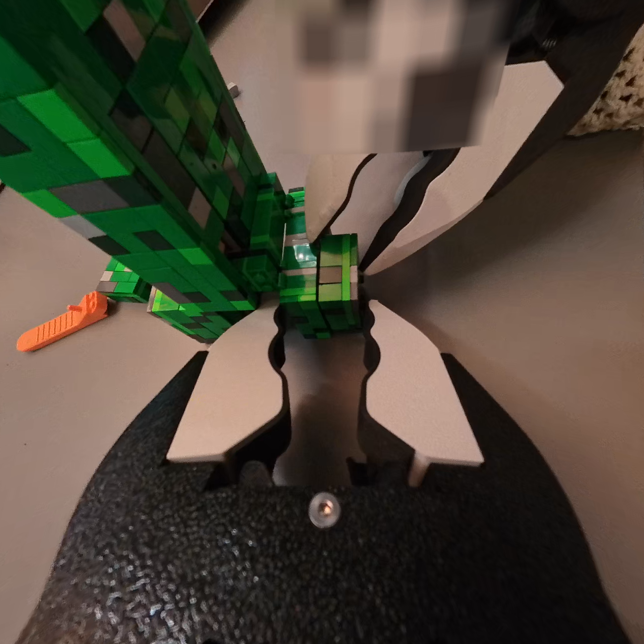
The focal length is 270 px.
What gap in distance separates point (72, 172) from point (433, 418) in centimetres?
10.0

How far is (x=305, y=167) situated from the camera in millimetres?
213

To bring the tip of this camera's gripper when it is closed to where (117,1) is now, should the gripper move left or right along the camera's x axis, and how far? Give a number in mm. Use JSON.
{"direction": "left", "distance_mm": 43}

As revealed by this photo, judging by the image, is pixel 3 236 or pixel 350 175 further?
pixel 3 236

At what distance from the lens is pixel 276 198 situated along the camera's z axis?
121 mm

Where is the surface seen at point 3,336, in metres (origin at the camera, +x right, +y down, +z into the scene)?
(-0.243, 0.011, 0.206)

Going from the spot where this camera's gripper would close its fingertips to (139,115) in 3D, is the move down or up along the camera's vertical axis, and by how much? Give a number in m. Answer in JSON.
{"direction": "up", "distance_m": 0.037}

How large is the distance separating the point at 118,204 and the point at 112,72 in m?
0.025

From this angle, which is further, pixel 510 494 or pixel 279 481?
pixel 279 481

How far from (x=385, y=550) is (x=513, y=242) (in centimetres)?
17.1

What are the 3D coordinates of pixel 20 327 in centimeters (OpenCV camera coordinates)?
(-23.1, 0.4, 20.7)

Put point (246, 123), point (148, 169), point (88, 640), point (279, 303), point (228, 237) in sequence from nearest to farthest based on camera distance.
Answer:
point (88, 640) < point (148, 169) < point (228, 237) < point (279, 303) < point (246, 123)

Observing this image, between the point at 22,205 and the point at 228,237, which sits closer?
the point at 228,237

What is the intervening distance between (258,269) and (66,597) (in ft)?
0.291

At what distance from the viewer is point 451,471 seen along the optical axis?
60 mm

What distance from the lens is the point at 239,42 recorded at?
0.310m

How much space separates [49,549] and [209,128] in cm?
21.7

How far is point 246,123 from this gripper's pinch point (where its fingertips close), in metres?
0.215

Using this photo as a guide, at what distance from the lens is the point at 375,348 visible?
0.097m

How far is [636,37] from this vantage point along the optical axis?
0.443ft

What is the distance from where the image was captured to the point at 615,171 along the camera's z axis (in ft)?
0.524

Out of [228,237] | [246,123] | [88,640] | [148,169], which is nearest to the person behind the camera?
[88,640]

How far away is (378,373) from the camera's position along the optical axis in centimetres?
8.4

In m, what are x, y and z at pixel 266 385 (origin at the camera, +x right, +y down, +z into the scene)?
(-0.016, 0.019, 0.080)

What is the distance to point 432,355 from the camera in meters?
0.092

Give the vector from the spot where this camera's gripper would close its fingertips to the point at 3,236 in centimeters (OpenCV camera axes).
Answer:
(-30.2, -7.1, 11.2)

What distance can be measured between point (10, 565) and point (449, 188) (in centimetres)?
28.0
